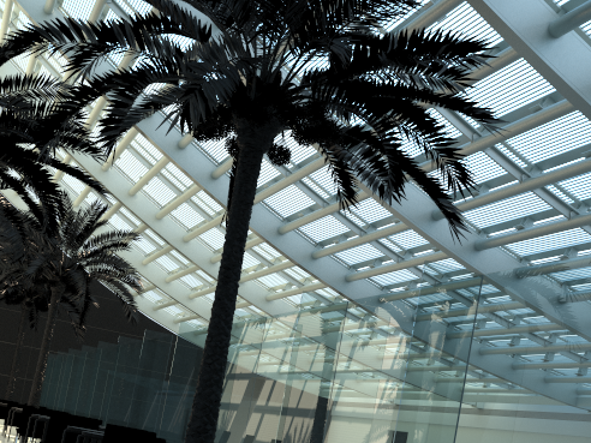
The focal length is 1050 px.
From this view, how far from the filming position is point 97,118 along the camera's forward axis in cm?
2591

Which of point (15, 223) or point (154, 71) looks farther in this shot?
point (15, 223)

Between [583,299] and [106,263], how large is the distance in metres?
24.1

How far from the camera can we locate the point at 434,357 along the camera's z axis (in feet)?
26.3

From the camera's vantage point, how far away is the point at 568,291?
7030 mm

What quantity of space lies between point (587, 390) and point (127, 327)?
35623mm

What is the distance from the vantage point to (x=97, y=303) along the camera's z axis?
4075 centimetres

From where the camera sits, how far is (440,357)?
26.3 feet

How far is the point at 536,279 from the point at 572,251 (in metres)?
10.2

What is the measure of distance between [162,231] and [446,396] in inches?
851

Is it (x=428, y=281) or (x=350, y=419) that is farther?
(x=350, y=419)

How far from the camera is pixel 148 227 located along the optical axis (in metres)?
29.2

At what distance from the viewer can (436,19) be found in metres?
13.3

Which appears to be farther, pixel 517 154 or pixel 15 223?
pixel 15 223

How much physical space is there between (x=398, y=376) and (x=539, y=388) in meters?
2.35

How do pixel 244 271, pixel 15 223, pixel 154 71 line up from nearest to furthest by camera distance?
pixel 154 71
pixel 15 223
pixel 244 271

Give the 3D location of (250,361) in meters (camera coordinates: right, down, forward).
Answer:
(-0.58, 1.81, 13.40)

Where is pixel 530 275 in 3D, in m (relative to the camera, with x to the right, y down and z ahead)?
(1.69, 0.39, 7.56)

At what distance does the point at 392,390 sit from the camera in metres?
9.30

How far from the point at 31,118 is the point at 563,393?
35.8 feet

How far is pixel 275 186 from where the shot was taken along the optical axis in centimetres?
2142

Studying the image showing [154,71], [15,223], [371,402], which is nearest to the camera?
[371,402]

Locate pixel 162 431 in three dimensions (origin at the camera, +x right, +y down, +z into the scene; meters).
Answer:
(-2.03, 3.20, 15.72)
